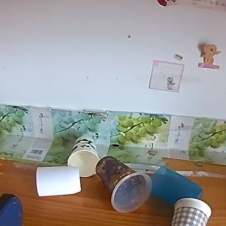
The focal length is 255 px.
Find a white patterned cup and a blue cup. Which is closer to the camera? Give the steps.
White patterned cup: at (83, 157), depth: about 54.8 cm
Blue cup: at (175, 183), depth: about 48.8 cm
Compare the depths: 48.8 < 54.8
Closer: blue cup
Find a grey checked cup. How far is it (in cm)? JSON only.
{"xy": [188, 225], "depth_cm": 39.7}
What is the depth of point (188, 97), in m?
0.59
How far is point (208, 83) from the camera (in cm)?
56.6
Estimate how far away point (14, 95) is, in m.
0.62
